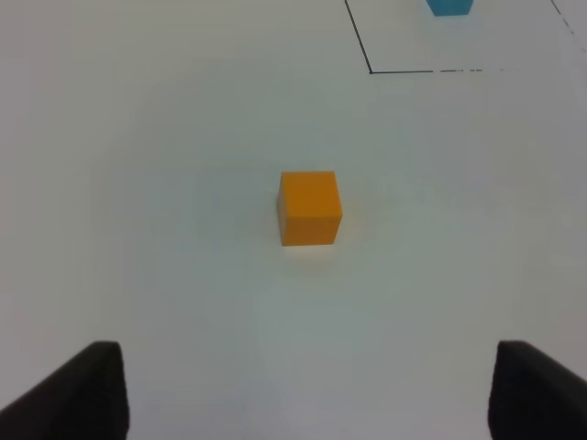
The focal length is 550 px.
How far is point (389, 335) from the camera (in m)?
0.359
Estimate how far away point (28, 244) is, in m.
0.367
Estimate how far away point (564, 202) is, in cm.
44.5
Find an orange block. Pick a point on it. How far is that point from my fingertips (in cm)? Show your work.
Where the fingertips would meet: pixel (313, 358), depth ≈ 12.4 cm
Orange block: pixel (308, 202), depth ≈ 37.1 cm
Ahead = object depth - fingertip depth = 37.1 - 12.4 = 24.7 cm
Right of the fingertips ≈ 0.3 cm
Down from the fingertips ≈ -4.4 cm
Total distance = sqrt(ahead^2 + right^2 + down^2) = sqrt(24.7^2 + 0.3^2 + (-4.4)^2) = 25.1 cm
